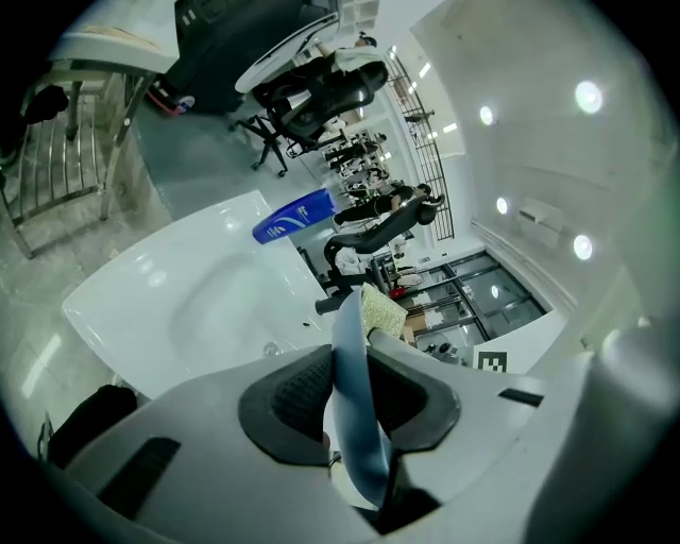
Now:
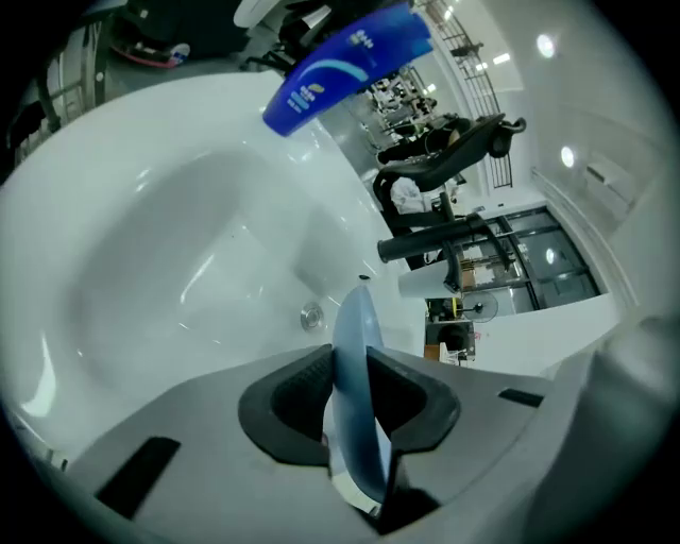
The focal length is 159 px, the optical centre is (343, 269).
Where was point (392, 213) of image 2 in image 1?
[337, 273]
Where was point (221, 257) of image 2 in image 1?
[232, 311]
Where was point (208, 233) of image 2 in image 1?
[228, 300]
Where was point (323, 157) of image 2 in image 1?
[282, 254]
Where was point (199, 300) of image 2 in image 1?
[223, 329]
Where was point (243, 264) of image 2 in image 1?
[241, 314]
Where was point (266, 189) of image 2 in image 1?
[252, 277]
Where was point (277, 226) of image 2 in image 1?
[256, 296]
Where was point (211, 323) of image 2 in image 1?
[227, 341]
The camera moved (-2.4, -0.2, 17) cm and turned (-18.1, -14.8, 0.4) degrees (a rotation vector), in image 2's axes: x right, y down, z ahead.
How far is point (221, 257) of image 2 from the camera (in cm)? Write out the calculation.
Same point in image 1: (232, 311)
Lens distortion: too large to triangulate
Depth by eye ≈ 10.1 cm
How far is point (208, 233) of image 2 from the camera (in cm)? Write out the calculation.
Same point in image 1: (228, 300)
Lens distortion: too large to triangulate
Depth by eye ≈ 9.3 cm
